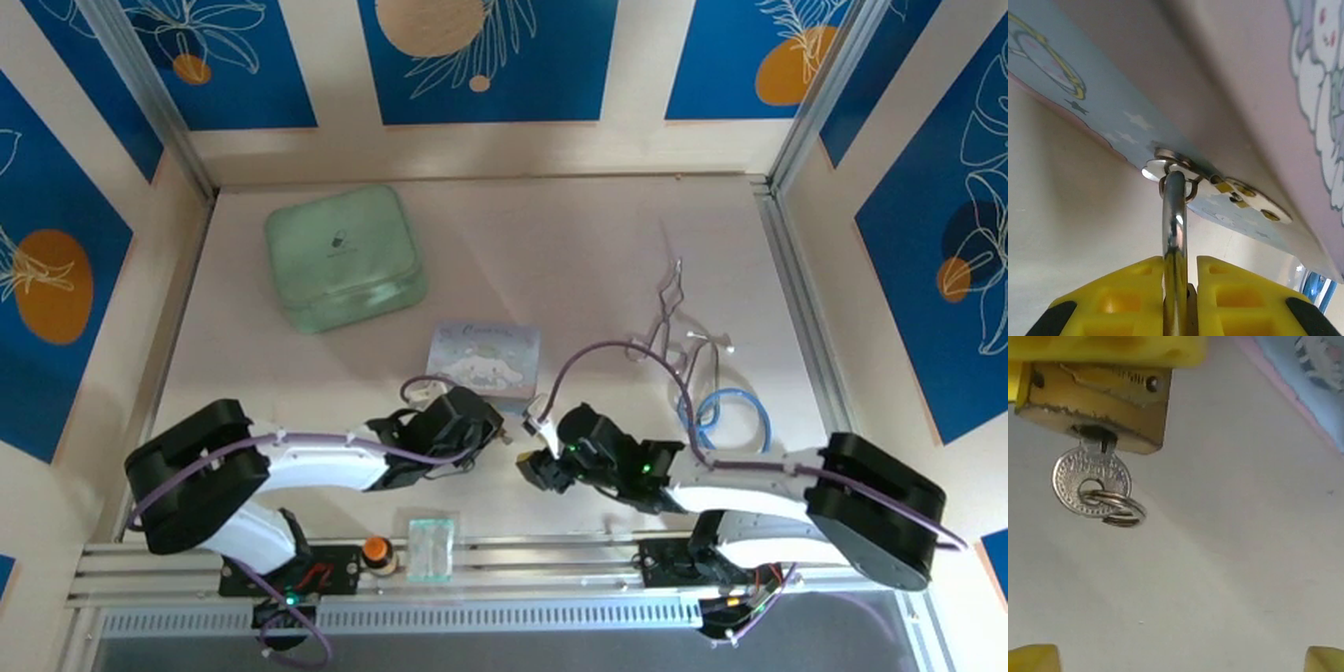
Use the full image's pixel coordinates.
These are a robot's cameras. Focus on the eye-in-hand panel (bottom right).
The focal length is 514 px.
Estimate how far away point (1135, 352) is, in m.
0.10
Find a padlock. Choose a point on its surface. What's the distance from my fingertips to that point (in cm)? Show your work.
Where the fingertips would meet: at (1184, 671), depth ≈ 9.4 cm
Padlock: at (1098, 406), depth ≈ 9.9 cm
Ahead = object depth - fingertip depth = 9.9 - 9.4 = 0.5 cm
Right of the fingertips ≈ -1.7 cm
Down from the fingertips ≈ -4.9 cm
Distance = √(ahead² + right² + down²) = √(0.5² + (-1.7)² + (-4.9)²) = 5.2 cm
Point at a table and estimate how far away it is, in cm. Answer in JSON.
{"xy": [1193, 593], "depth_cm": 13.2}
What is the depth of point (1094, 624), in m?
0.13
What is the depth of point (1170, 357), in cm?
10.2
